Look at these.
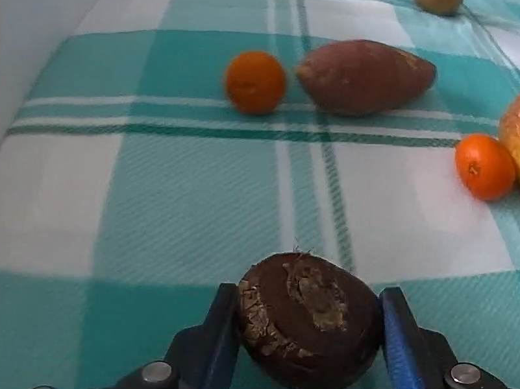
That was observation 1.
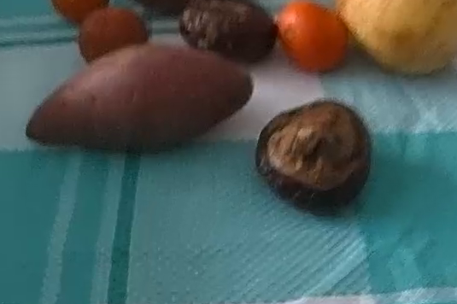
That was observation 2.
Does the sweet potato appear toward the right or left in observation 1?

right

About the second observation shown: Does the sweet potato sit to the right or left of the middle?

left

